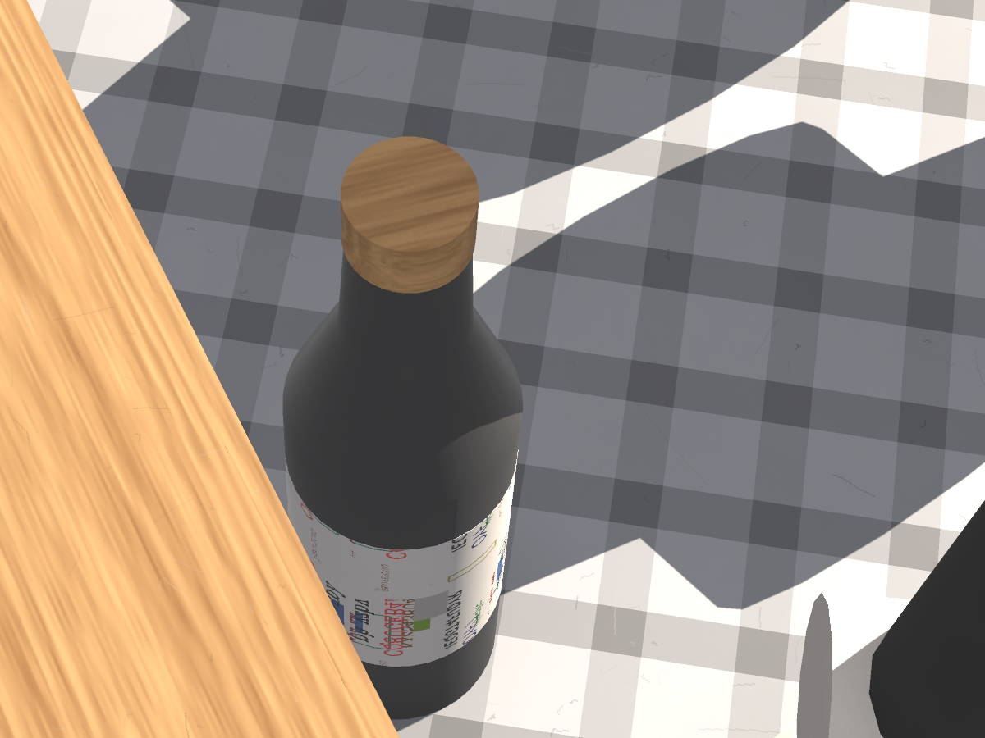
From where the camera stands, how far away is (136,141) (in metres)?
0.809

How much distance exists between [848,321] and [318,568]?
0.228 meters

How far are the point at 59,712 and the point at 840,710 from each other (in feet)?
0.822

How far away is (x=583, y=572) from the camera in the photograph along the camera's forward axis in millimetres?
739

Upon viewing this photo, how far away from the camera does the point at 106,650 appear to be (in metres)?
0.377

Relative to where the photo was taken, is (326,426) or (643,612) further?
(643,612)

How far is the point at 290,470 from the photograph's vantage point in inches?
24.30

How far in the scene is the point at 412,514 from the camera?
1.953 ft

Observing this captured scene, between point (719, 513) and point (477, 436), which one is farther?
point (719, 513)

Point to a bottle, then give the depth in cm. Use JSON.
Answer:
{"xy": [406, 432], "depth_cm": 57.6}

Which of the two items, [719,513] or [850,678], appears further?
[719,513]

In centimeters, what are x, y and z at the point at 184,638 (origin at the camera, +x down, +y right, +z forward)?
(4.2, -4.8, 37.9)

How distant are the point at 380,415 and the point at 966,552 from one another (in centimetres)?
15.5

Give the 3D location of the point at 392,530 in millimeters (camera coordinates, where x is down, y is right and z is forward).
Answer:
(40, -25, 603)

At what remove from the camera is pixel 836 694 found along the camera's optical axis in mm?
572

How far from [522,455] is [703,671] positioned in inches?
3.51

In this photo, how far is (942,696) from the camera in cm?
52.1

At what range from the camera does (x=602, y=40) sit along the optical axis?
83.9 centimetres
